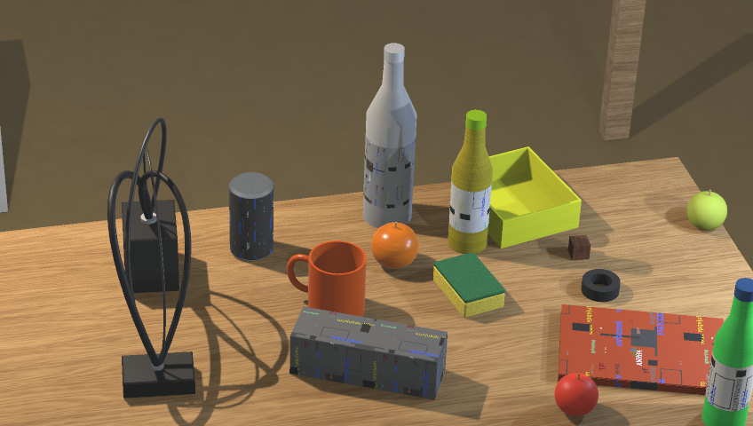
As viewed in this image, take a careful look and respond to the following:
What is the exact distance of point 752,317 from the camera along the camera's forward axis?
102.64 inches

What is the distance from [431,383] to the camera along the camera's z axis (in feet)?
8.925

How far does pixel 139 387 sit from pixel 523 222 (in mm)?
668

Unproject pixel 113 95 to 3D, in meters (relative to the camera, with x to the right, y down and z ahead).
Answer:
(-0.677, -0.302, 5.106)

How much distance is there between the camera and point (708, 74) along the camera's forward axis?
208.17 inches

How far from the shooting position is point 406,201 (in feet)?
9.987

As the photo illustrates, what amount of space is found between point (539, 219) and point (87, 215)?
1883 mm

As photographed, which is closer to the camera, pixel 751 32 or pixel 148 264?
pixel 148 264

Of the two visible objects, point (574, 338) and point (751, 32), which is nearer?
point (574, 338)

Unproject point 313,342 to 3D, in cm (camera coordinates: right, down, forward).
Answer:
(-8.7, 17.7, 272.9)

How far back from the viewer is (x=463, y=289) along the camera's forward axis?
2.887 m

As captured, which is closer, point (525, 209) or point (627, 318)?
point (627, 318)

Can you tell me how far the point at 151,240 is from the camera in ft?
9.375

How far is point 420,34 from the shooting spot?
5.412 metres

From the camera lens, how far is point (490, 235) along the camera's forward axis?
3.051m

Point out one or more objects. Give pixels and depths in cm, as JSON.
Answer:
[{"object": "cube", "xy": [579, 248], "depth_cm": 299.8}, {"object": "can", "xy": [251, 216], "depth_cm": 293.0}]

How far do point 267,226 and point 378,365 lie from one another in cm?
34.1

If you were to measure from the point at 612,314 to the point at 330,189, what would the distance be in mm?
1971
